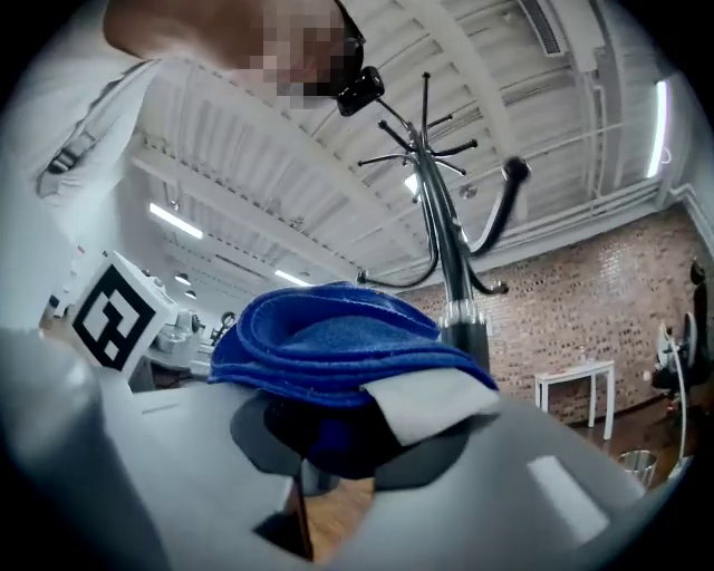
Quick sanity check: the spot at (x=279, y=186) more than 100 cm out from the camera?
yes
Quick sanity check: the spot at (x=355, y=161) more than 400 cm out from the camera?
no
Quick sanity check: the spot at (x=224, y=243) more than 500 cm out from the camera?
no
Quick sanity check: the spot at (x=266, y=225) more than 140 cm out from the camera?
yes
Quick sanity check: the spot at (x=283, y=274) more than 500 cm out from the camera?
no
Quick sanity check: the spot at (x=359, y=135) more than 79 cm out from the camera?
yes
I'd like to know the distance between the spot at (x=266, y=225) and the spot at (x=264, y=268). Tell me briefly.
Looks like 200 cm.
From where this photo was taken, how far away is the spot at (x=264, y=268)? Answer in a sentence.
It's roughly 413 cm from the lens.
